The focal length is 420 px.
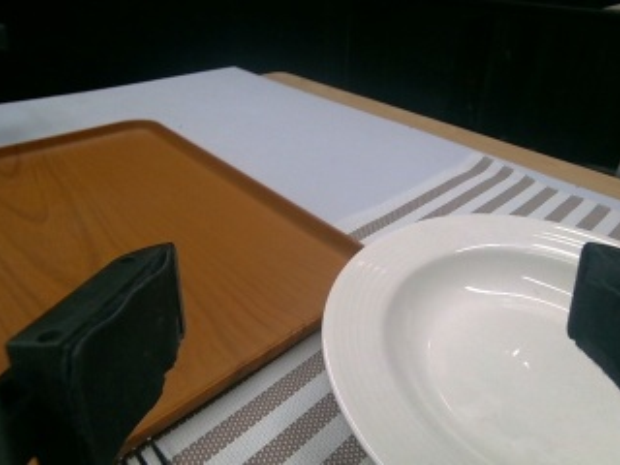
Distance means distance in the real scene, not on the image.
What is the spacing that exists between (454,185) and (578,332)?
0.315 metres

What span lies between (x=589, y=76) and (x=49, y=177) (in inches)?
62.78

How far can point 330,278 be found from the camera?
272 mm

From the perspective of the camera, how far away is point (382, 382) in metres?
0.175

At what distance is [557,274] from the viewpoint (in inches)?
9.49

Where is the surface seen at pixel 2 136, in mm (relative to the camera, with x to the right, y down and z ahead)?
(-331, -104, 474)

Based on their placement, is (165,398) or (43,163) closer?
(165,398)

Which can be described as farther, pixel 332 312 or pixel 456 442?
pixel 332 312

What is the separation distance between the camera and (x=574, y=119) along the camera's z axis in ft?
4.695

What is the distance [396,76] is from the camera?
4.949 ft

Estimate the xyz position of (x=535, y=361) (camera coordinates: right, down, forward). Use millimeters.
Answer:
(117, 67, 211)

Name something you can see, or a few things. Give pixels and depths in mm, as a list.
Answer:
- plate [508,328]: 229 mm

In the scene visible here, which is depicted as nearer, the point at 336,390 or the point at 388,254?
the point at 336,390

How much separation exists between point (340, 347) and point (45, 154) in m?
0.394

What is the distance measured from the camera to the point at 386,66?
4.919 feet

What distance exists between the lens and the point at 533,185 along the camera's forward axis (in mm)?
379

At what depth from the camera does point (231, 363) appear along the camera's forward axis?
217 millimetres

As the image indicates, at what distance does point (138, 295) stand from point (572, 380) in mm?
215
